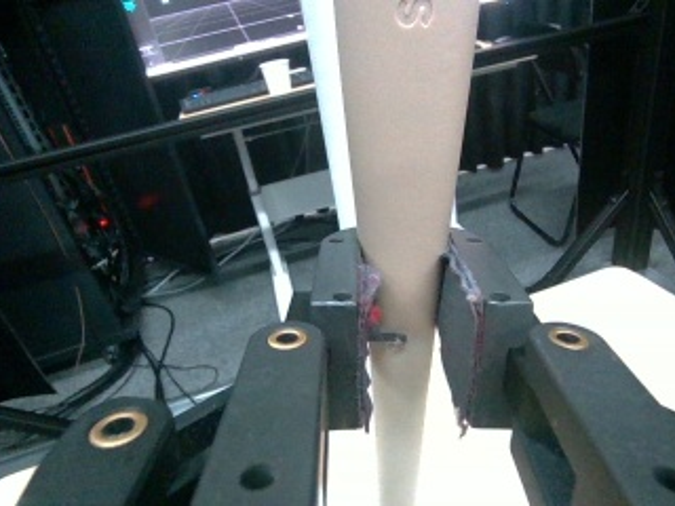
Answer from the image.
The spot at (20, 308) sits 1.46 m from the camera.
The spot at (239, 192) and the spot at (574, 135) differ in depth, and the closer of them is the spot at (574, 135).
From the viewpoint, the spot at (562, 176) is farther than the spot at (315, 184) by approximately 0.55 m.
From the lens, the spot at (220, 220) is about 2.14 m away.
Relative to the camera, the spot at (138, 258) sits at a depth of 2.02 m.
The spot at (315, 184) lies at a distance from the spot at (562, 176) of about 1.34 m.
